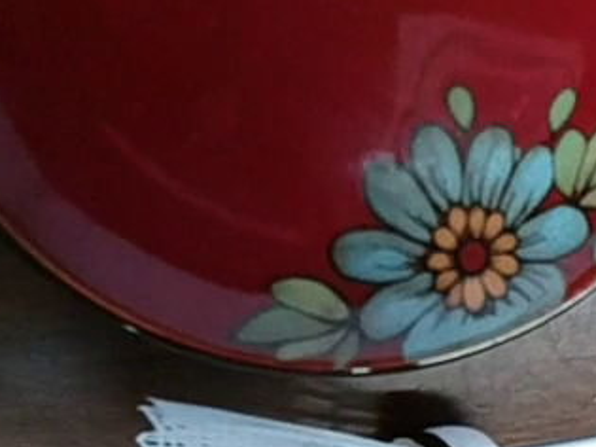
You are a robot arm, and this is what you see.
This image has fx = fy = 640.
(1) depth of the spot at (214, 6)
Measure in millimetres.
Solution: 99 mm
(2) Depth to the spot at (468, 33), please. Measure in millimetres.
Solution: 108 mm
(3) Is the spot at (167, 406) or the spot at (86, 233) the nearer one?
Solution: The spot at (86, 233)
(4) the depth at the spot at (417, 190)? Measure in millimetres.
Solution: 114 mm
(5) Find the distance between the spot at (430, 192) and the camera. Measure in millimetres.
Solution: 114 mm
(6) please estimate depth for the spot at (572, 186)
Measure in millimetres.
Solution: 116 mm
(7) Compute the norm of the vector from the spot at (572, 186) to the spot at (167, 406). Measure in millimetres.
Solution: 94 mm
